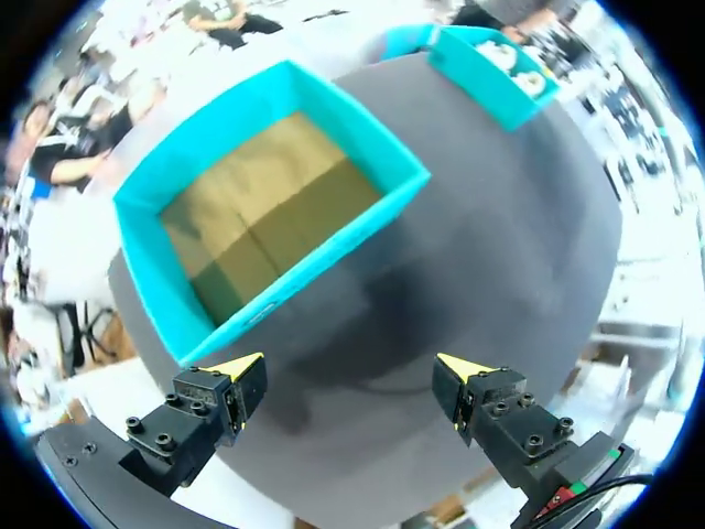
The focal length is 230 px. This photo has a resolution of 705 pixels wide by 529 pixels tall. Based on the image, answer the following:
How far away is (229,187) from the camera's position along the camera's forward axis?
0.355 meters

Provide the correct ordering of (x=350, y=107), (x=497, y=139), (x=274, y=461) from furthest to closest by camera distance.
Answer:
(x=497, y=139)
(x=274, y=461)
(x=350, y=107)

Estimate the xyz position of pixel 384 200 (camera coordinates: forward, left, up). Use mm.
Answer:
(233, -36, 72)

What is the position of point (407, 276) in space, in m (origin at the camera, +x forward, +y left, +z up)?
(0.373, -0.092, -0.010)

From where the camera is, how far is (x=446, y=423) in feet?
1.173

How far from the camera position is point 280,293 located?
254 mm

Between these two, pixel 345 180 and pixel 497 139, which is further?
pixel 497 139

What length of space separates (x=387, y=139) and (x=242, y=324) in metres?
0.281

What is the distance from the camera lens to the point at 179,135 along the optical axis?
0.778ft

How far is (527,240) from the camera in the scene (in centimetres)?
39.9

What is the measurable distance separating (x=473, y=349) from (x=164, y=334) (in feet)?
1.590

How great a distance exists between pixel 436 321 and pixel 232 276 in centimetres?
34.7

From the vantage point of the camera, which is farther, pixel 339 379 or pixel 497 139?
pixel 497 139

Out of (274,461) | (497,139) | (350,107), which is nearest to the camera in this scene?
(350,107)

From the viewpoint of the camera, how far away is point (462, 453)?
0.354 m

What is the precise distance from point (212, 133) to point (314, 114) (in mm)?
183

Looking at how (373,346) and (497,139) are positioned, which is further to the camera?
(497,139)

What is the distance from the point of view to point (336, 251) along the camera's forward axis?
0.274 meters

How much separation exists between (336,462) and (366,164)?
0.541m

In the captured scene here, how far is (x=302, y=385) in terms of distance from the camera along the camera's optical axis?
347 millimetres

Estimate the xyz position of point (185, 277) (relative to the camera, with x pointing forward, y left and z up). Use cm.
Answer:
(33.5, 28.8, -1.3)

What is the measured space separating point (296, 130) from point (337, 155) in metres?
0.100

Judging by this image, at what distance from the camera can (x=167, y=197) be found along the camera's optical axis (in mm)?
325
